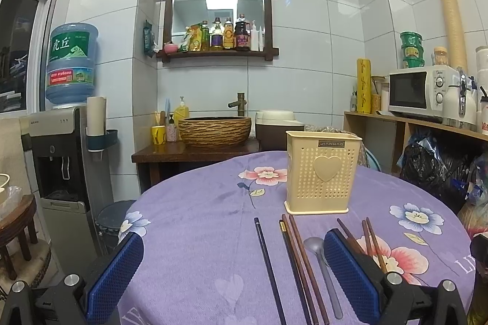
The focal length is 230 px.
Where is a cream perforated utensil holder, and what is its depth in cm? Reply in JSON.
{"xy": [322, 173], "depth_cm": 39.0}
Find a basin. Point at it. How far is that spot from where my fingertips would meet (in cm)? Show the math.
Where the fingertips would meet: at (233, 226), depth ≈ 13.1 cm
Basin: at (214, 130), depth ≈ 100.0 cm
Forward = object depth - fingertip depth = 100.0 - 13.1 = 86.9 cm
Right of the fingertips ≈ -8.7 cm
Down from the fingertips ≈ -20.3 cm
Total distance = sqrt(forward^2 + right^2 + down^2) = sqrt(86.9^2 + (-8.7)^2 + (-20.3)^2) = 89.7 cm
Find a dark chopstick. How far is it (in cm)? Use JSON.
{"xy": [270, 274], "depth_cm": 26.2}
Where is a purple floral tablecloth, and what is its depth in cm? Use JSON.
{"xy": [204, 252], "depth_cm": 30.9}
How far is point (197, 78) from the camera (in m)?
1.33
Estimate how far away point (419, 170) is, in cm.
67.7
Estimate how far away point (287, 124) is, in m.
0.94
